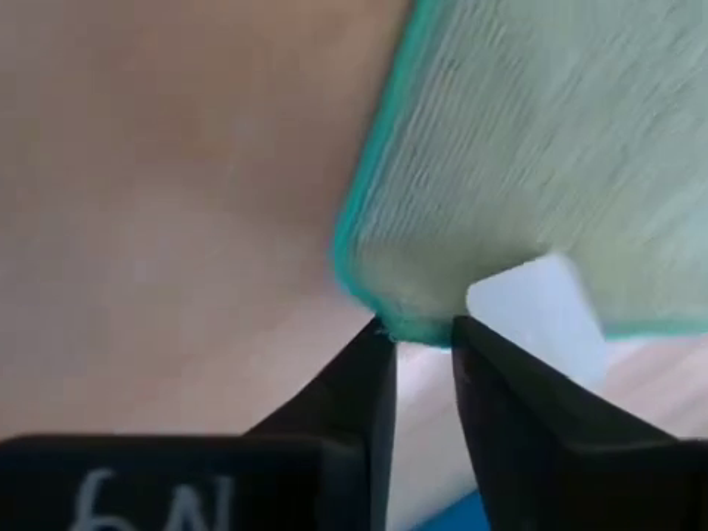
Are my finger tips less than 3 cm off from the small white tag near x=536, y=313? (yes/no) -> No
